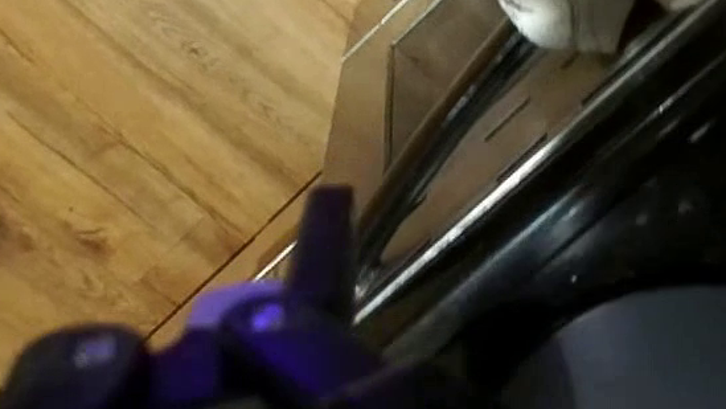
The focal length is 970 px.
The Euclidean distance from the oven handle at (442,129) to the surface at (195,209) measures 1036 mm.
The surface at (582,273) is at a depth of 493 mm.
Of the two, the surface at (195,209) and the oven handle at (442,129), the one nearest the camera is the oven handle at (442,129).
In camera coordinates, the surface at (427,159) has a depth of 549 mm.
The real-world distance between the surface at (21,131) and the surface at (619,297) is approximately 1184 mm.
The surface at (21,131) is farther from the camera than the surface at (363,215) by 916 mm.
Seen from the camera, the surface at (619,297) lies at a depth of 499 mm.
Along the camera's viewing axis, the surface at (638,339) is 445 mm out.
